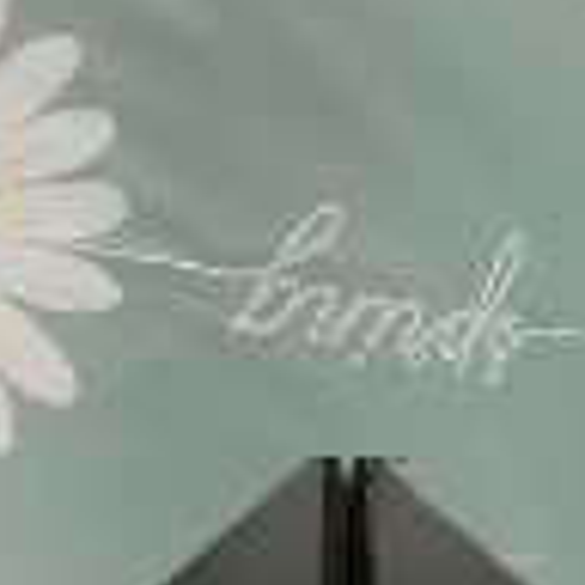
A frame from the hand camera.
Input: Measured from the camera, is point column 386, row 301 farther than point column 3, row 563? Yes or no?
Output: yes
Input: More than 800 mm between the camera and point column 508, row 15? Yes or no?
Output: no
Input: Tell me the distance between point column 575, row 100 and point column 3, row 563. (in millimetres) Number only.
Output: 219
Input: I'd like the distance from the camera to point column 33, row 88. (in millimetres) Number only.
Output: 343
